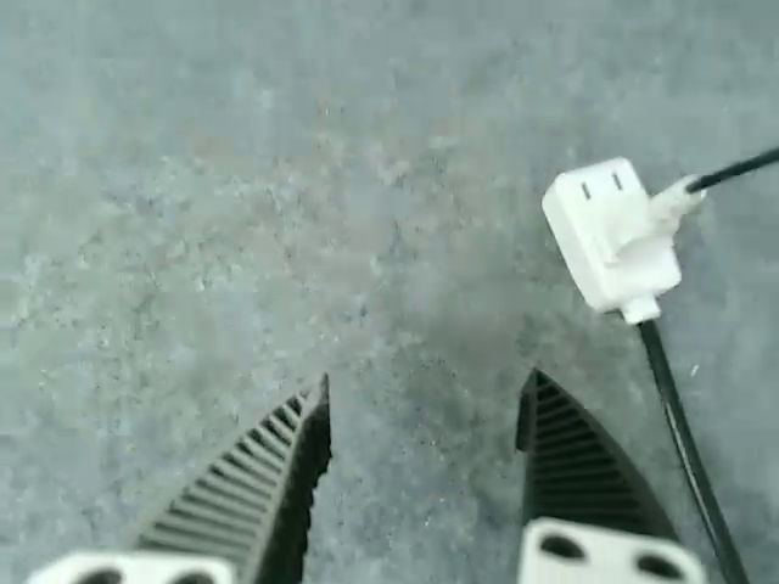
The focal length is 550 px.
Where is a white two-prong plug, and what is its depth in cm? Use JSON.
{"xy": [612, 230], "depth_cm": 17.7}
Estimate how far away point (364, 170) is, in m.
0.225
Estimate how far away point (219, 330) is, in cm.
20.9
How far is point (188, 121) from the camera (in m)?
0.248
